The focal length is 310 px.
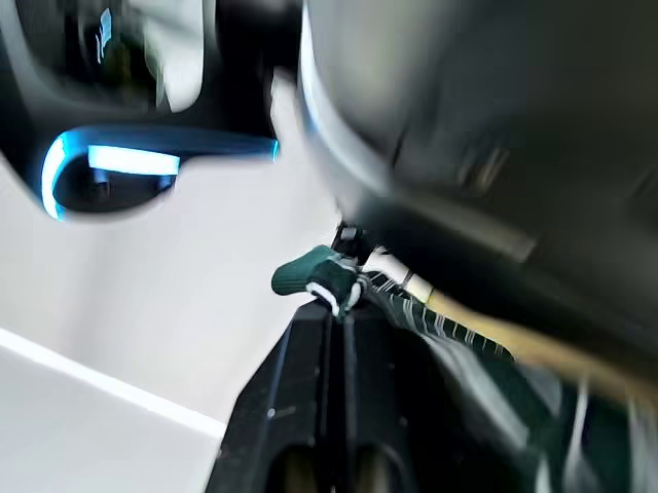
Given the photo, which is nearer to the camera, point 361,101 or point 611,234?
point 611,234

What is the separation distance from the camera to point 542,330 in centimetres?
10.6

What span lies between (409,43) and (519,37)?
41 mm

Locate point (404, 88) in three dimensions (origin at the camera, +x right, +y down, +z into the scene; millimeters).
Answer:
(28, -72, 124)

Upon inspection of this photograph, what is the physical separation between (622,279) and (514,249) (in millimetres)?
35

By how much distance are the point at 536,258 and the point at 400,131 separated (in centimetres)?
6.3

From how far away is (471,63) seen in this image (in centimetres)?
10.4

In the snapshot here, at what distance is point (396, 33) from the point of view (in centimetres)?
12.6

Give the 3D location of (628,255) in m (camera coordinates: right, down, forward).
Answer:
(0.093, -0.004, 0.098)

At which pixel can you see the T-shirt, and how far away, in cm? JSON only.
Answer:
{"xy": [319, 275], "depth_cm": 9.4}

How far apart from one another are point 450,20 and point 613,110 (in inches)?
2.45

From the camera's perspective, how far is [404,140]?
0.110 m

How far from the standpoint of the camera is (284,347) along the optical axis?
0.067 m

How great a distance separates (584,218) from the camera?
0.329 feet

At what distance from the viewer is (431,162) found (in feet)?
0.351

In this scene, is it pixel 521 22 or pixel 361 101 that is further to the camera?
pixel 361 101

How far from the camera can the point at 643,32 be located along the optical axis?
0.089m
